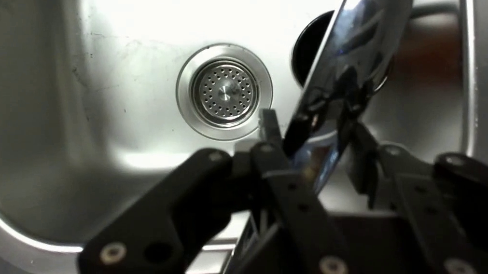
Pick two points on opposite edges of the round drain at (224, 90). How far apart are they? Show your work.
True size ≈ 12.2 cm
Opposite edges: (198, 131), (249, 51)
Size in the image = sqrt((249 - 198)^2 + (131 - 51)^2) = 95 px
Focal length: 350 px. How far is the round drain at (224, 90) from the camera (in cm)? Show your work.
Distance = focal length * true size / size in the image = 350 * 12.2 / 95 = 44.9 cm
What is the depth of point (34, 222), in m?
0.334
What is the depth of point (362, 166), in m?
0.143
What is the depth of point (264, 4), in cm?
43.8
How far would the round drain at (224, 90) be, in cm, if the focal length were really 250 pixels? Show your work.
Distance = focal length * true size / size in the image = 250 * 12.2 / 95 = 32.1 cm
